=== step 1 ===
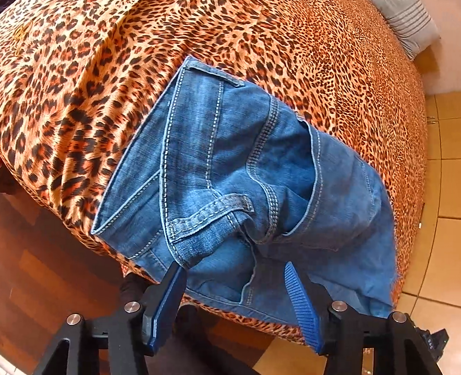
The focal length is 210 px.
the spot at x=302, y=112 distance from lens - 0.30 metres
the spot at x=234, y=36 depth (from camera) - 0.25 metres
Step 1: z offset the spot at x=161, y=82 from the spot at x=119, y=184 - 0.03 metres
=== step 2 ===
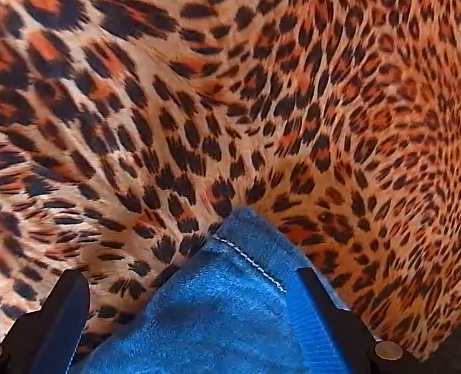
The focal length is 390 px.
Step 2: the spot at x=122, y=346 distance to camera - 0.12 metres
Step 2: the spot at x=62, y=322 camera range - 0.09 metres
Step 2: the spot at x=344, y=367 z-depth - 0.08 metres
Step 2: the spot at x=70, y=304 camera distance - 0.09 metres
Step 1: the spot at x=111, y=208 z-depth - 0.17 metres
